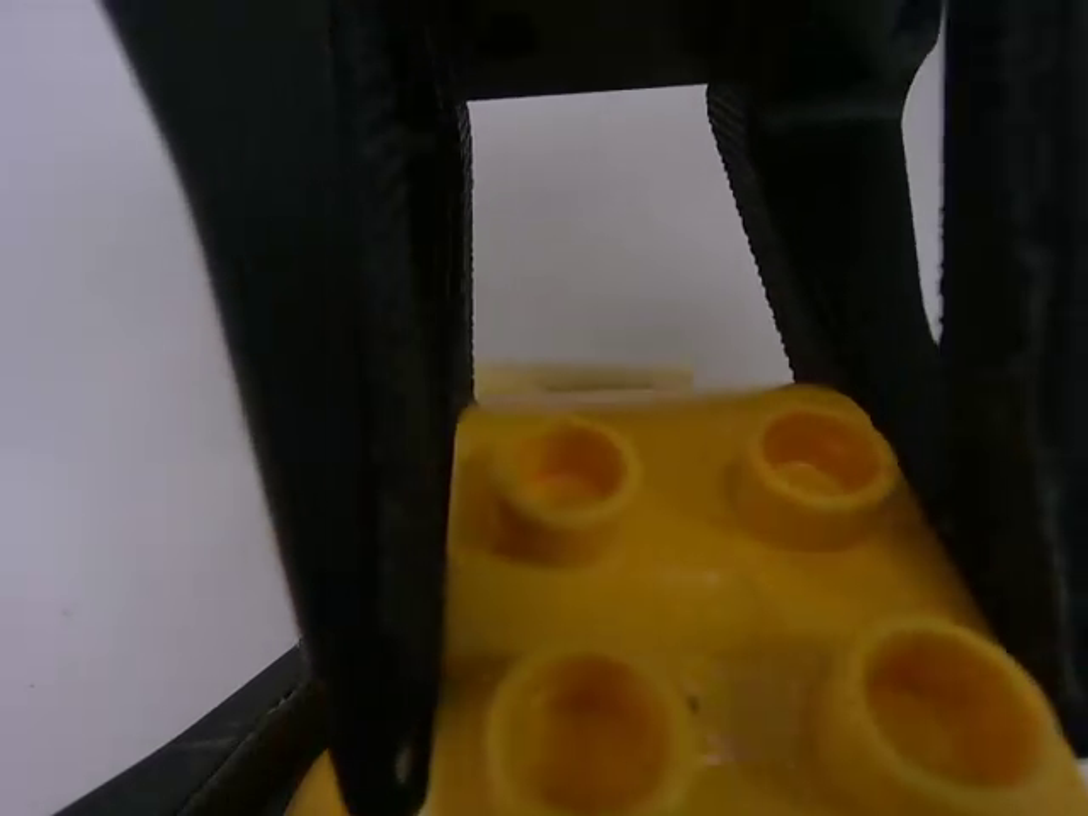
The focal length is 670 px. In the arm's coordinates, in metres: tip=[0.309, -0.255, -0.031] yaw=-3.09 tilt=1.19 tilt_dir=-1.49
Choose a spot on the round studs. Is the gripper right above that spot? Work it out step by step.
Round studs: at (818, 456)
Spot straight below the gripper: (561, 655)
Gap right in the picture ≈ 0.023 m
Gap up in the picture ≈ -0.006 m, after correcting for the viewing angle (in raw pixels, the point is above the landing spot)
Picture right, in the arm's axes = (cos(yaw), sin(yaw)) = (cos(-3.09), sin(-3.09)) = (-0.999, -0.052)
Picture up, in the arm's axes = (-sin(yaw), cos(yaw)) = (0.052, -0.999)
Move = gap right * picture right + gap up * picture up = 0.023 * (-0.999, -0.052) + (-0.006) * (0.052, -0.999) = (-0.023, 0.005) m
New position = tip + move = (0.309, -0.255) + (-0.023, 0.005) = (0.286, -0.250) m
Length of the move = sqrt((-0.023)^2 + 0.005^2) = 0.024 m
Lined up (within 0.02 m)? 0.024 >= 0.02, so no
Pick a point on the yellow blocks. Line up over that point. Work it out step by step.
Yellow blocks: at (714, 595)
Spot straight below the gripper: (561, 655)
Gap right in the picture ≈ 0.013 m
Gap up in the picture ≈ -0.017 m, after correcting for the viewing angle (in raw pixels, the point is above the landing spot)
Picture right, in the arm's axes = (cos(yaw), sin(yaw)) = (cos(-3.09), sin(-3.09)) = (-0.999, -0.052)
Picture up, in the arm's axes = (-sin(yaw), cos(yaw)) = (0.052, -0.999)
Move = gap right * picture right + gap up * picture up = 0.013 * (-0.999, -0.052) + (-0.017) * (0.052, -0.999) = (-0.014, 0.016) m
New position = tip + move = (0.309, -0.255) + (-0.014, 0.016) = (0.295, -0.239) m
Length of the move = sqrt((-0.014)^2 + 0.016^2) = 0.021 m
Lined up before moving (within 0.02 m)? 0.021 >= 0.02, so no
